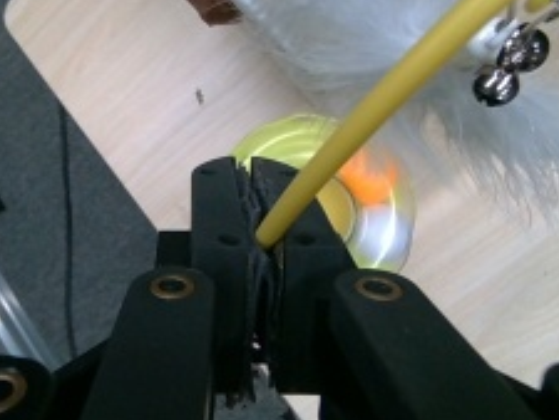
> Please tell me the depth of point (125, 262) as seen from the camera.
117.9cm, roughly.
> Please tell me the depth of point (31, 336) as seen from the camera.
The depth is 122.6cm.
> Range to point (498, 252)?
46.1cm, roughly.
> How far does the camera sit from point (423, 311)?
Close to 7.4cm.
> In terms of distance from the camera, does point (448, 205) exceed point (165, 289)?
Yes
